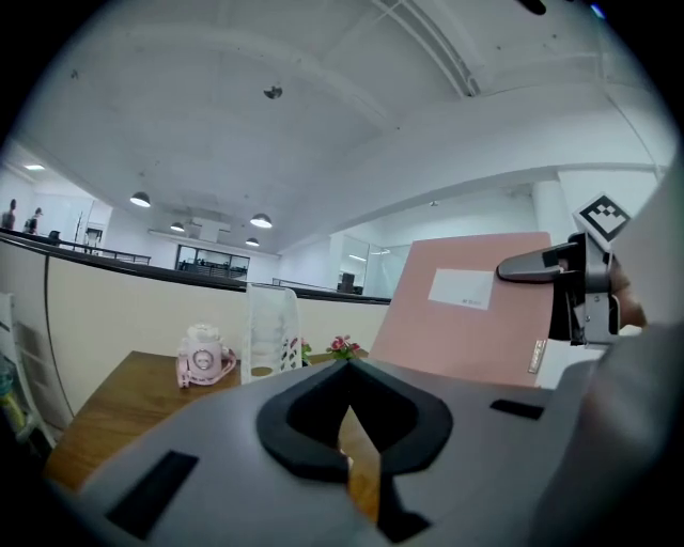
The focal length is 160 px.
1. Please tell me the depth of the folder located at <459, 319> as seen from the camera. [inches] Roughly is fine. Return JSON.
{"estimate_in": 7}
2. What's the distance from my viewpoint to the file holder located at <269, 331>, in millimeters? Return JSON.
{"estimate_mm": 296}
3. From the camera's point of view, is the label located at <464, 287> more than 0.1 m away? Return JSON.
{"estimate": true}
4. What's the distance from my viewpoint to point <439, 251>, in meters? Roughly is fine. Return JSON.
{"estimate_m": 0.26}
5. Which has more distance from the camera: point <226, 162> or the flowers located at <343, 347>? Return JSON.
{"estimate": "point <226, 162>"}
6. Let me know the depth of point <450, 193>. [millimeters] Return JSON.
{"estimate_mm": 1358}
